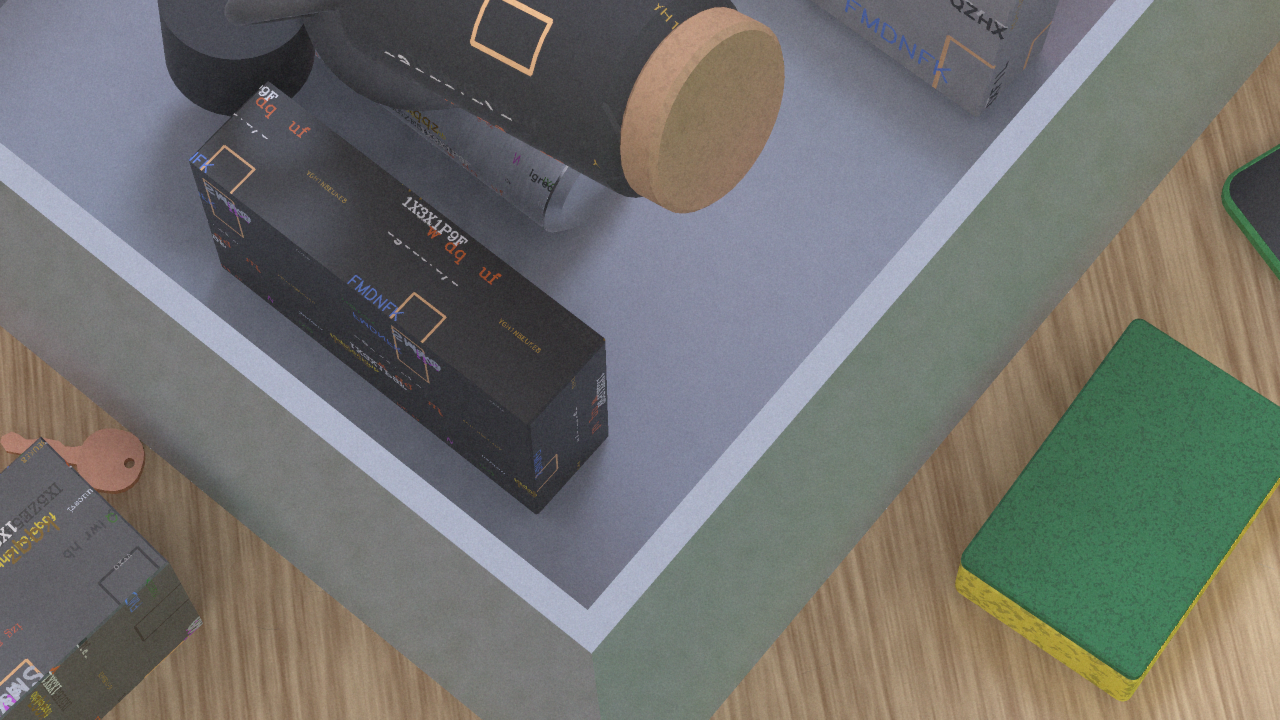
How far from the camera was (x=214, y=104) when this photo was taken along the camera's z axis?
108.4cm

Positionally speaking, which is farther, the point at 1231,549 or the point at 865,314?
the point at 1231,549

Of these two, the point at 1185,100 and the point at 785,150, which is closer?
the point at 1185,100

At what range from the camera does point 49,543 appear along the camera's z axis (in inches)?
39.62

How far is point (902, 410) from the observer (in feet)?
3.237

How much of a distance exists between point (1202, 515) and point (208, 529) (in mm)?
354

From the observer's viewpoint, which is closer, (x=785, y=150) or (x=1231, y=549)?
(x=1231, y=549)

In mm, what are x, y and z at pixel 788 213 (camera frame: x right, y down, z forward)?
(56, -55, 1120)

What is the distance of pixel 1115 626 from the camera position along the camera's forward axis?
102.5 cm

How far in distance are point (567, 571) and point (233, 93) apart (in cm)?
20.9

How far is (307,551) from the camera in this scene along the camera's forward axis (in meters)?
1.032

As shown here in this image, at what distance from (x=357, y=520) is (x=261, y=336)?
0.201 meters

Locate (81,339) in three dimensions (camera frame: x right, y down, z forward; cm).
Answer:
(-18.9, -0.7, 101.3)

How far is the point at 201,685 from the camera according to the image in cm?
106.1

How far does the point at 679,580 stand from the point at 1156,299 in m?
0.310

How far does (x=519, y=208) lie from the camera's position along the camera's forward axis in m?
1.098

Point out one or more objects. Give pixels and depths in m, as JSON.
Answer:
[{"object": "sponge", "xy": [1127, 510], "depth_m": 1.040}, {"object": "box", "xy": [404, 297], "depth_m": 1.016}]

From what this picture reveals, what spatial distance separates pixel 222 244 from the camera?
1.091 metres
